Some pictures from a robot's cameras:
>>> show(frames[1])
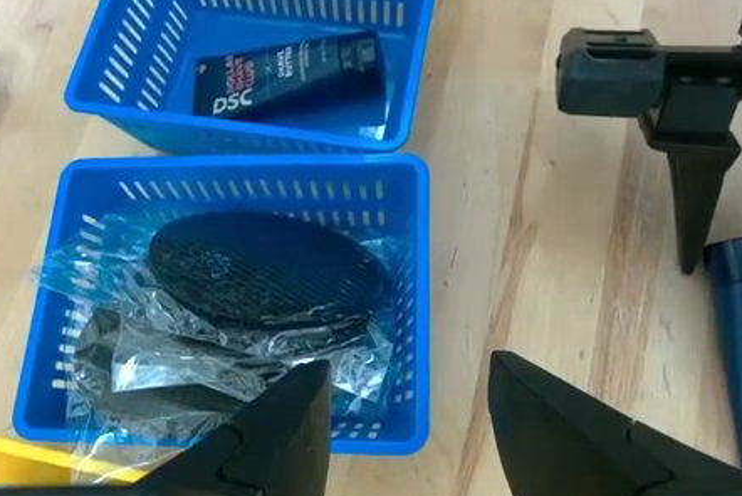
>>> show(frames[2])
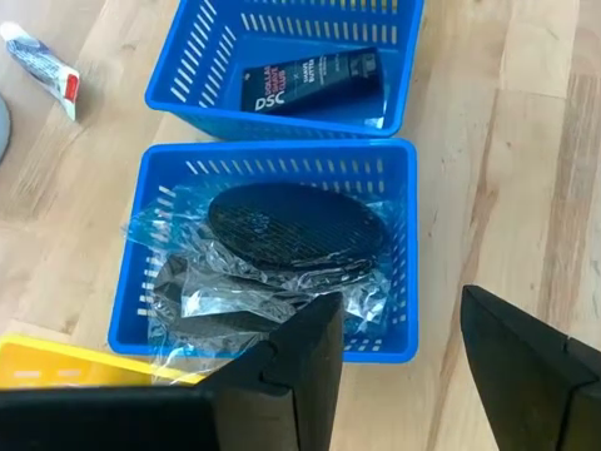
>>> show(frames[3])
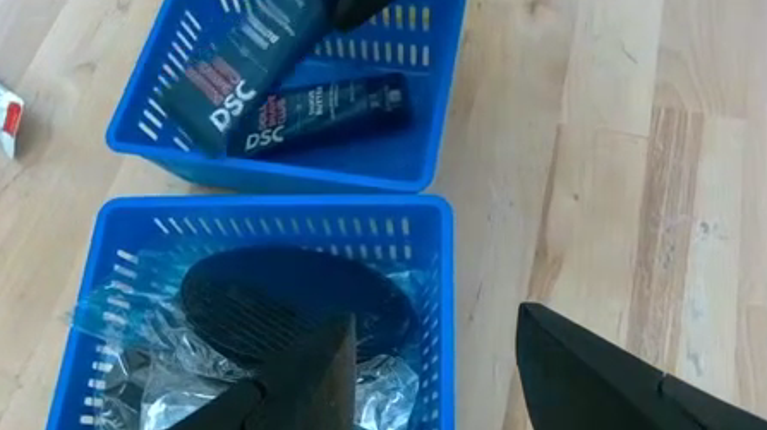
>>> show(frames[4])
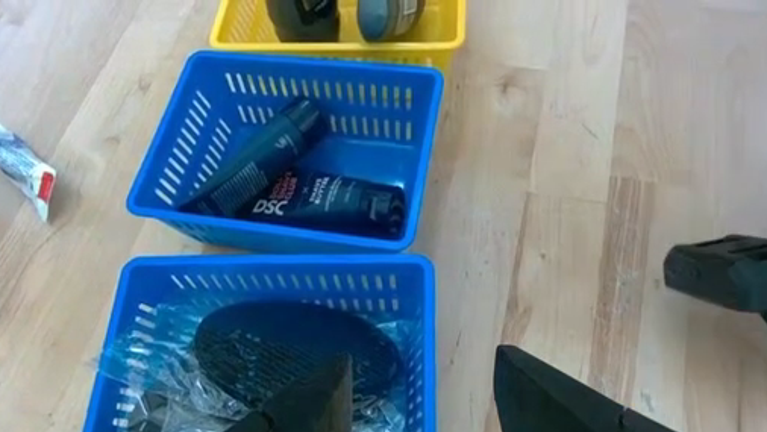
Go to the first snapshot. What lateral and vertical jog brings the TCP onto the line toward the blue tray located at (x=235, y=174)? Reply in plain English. Slide 60 mm left and 19 mm up.
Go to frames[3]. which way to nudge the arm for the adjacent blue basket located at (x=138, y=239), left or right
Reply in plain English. I'd say left.
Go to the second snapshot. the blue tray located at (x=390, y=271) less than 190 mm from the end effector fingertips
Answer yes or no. yes
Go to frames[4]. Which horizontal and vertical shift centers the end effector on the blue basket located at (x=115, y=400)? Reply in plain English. Jog 128 mm left and 72 mm down.
